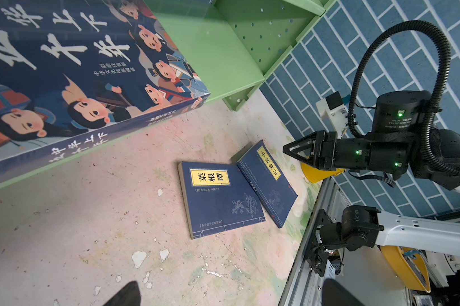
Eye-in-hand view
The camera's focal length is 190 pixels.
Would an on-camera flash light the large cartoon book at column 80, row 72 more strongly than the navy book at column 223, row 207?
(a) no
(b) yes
b

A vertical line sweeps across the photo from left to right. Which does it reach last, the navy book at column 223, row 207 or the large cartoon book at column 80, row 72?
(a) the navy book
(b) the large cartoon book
a

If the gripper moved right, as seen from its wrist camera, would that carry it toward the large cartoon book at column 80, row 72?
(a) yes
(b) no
b

